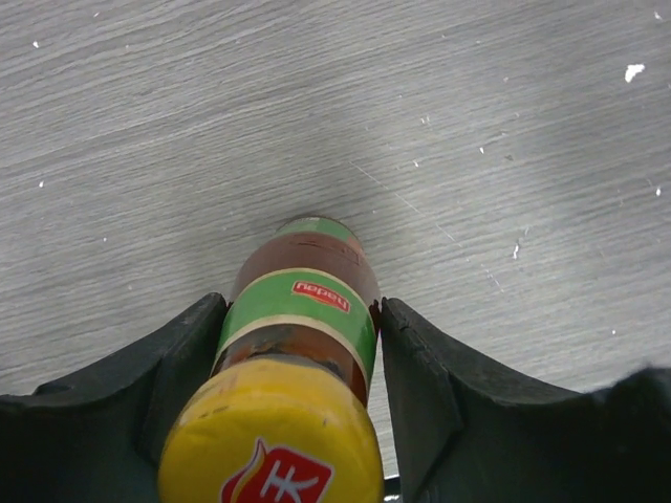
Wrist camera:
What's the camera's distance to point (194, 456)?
0.076m
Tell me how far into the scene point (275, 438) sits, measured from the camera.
0.074m
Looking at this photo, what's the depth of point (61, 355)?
0.253m
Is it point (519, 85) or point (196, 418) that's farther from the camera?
Point (519, 85)
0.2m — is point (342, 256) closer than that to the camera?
Yes
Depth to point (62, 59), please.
0.229m
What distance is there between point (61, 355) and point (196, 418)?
0.226m
